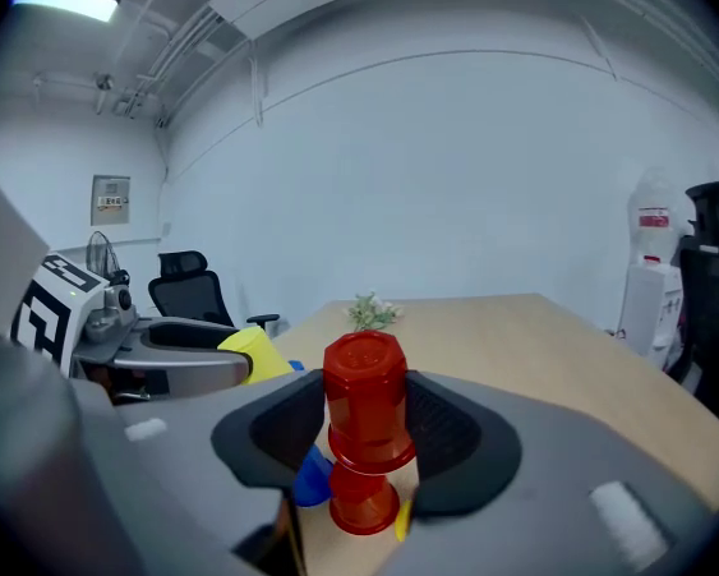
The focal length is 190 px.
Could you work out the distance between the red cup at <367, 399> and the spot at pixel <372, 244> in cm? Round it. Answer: Estimated: 95 centimeters.
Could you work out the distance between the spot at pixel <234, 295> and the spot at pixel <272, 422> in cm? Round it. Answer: Estimated: 172 centimeters.
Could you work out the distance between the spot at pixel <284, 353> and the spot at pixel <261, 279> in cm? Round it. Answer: Estimated: 97 centimeters.
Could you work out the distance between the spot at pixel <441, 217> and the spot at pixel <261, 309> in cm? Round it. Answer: Estimated: 136 centimeters.
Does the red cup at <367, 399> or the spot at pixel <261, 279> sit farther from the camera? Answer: the spot at pixel <261, 279>
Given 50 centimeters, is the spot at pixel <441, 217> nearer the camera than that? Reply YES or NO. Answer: NO
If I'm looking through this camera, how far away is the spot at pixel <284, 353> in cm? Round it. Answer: Roughly 52 centimeters from the viewpoint.
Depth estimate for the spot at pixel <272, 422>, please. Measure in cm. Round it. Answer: Somewhere near 6 centimeters.
